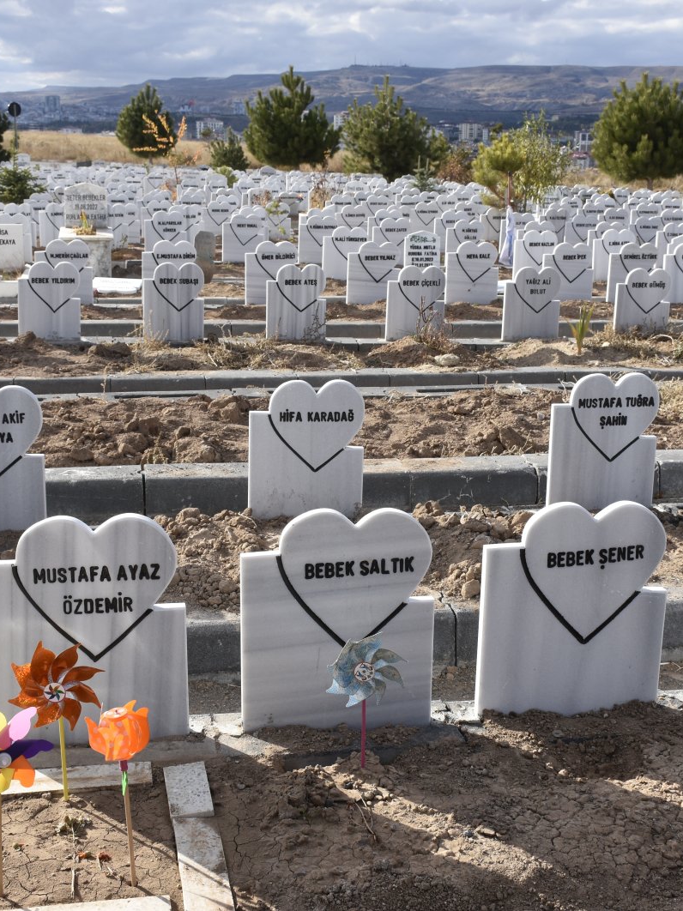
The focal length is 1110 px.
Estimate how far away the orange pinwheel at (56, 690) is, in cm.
329.3
